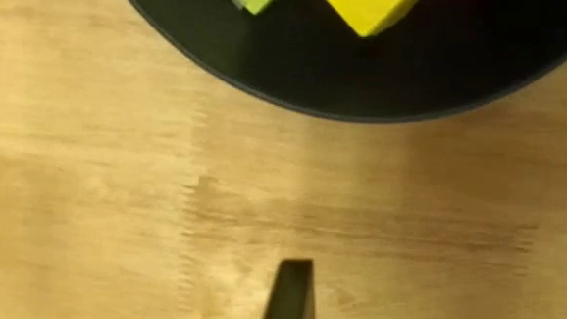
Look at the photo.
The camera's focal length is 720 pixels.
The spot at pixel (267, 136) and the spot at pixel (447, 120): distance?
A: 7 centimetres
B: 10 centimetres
A
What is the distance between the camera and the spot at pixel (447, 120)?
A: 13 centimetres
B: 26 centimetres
B
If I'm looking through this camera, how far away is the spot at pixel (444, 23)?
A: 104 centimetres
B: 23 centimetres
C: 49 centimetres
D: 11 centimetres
B
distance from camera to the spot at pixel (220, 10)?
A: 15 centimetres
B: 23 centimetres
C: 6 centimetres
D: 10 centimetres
B
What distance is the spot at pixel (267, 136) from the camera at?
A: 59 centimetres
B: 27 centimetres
B
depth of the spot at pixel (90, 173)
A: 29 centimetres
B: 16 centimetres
A
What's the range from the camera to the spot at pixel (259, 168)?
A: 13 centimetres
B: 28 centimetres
B
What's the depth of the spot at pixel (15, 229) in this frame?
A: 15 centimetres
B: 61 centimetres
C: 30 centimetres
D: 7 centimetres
C
